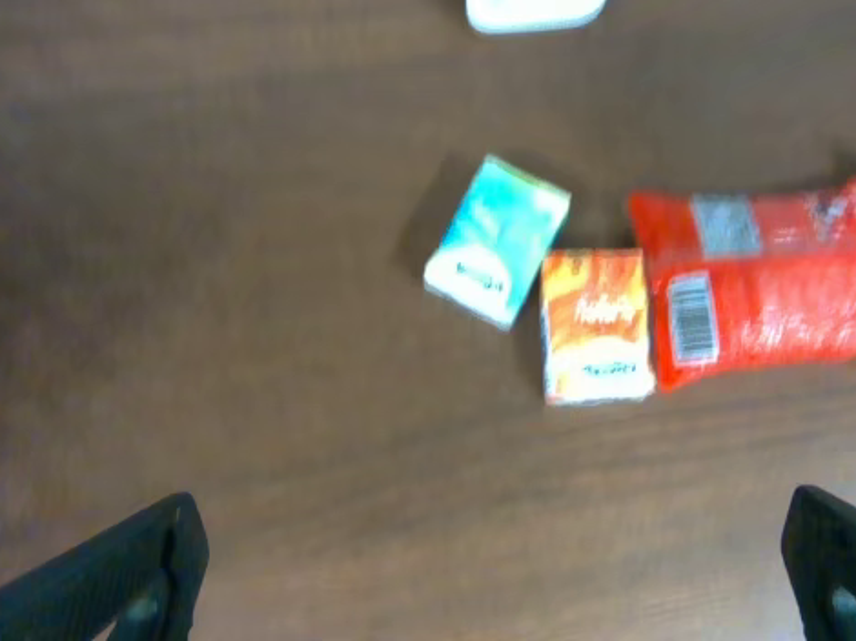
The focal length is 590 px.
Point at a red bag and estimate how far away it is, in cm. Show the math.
Position in the image: (774, 266)
Edges: (766, 197), (780, 362)
Size in the image = √((780 - 766)² + (362 - 197)²) = 166 px
Real size ≈ 9.1 cm
Depth = focal length × real size / size in the image = 590 × 9.1 / 166 = 32.3 cm
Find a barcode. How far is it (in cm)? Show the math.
Position in the image: (689, 292)
Edges: (686, 277), (698, 362)
Size in the image = √((698 - 686)² + (362 - 277)²) = 86 px
Real size ≈ 4.4 cm
Depth = focal length × real size / size in the image = 590 × 4.4 / 86 = 30.2 cm
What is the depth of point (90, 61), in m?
0.35
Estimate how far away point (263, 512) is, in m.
0.29
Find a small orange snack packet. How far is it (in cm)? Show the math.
Position in the image: (596, 339)
Edges: (595, 249), (600, 400)
Size in the image = √((600 - 595)² + (400 - 249)²) = 151 px
Real size ≈ 7.8 cm
Depth = focal length × real size / size in the image = 590 × 7.8 / 151 = 30.5 cm
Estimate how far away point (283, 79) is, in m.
0.36
